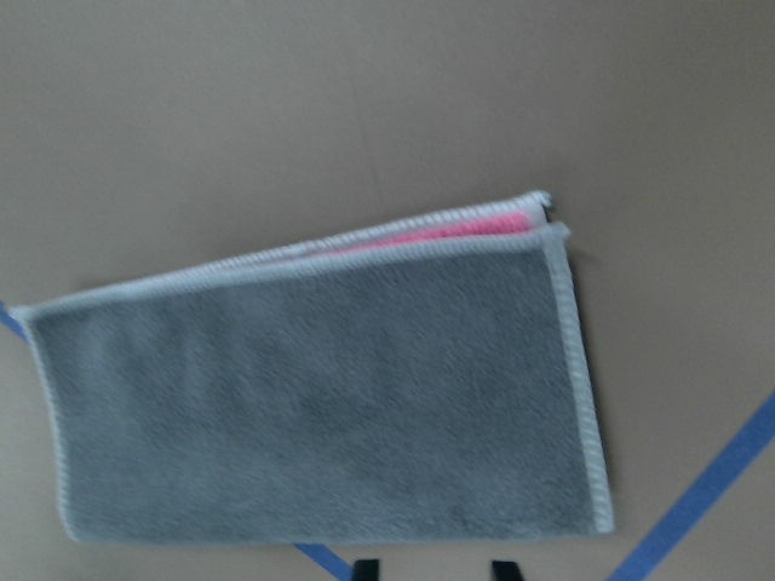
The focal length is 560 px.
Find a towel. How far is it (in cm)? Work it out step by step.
Pixel: (378, 384)
Edge pixels: (284, 247), (345, 542)
Size in pixels = sqrt((345 - 284)**2 + (542 - 247)**2) = 301 px
Real size ~ 12.5 cm
Distance from the camera = focal length * real size / size in pixels = 560 * 12.5 / 301 = 23.3 cm
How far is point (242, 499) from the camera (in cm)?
24.3
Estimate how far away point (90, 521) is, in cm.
27.5
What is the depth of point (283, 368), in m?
0.229
